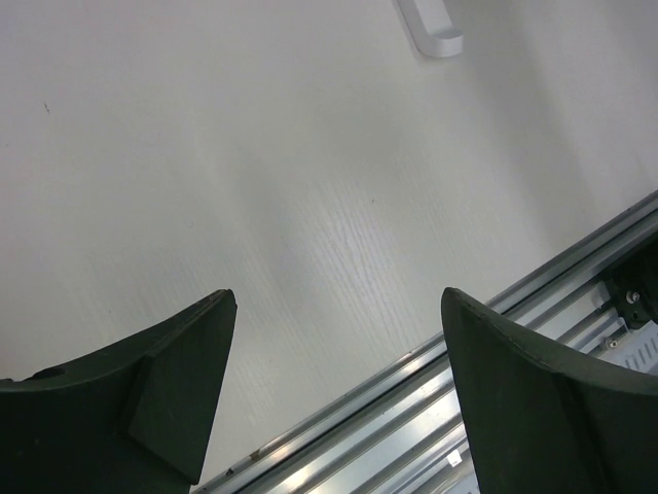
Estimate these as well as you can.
**Range to the spot at pixel (0, 265)?
[1] 0.58 meters [2] 0.25 meters [3] 0.38 meters**
[2]

**What's the camera's distance to the spot at pixel (64, 31)?
[1] 0.13 meters [2] 0.27 meters**
[2]

**Measure the straight-line distance from the spot at pixel (301, 35) to the spot at pixel (64, 31).
[1] 0.09 meters [2] 0.05 meters [3] 0.17 meters [4] 0.29 meters**
[3]

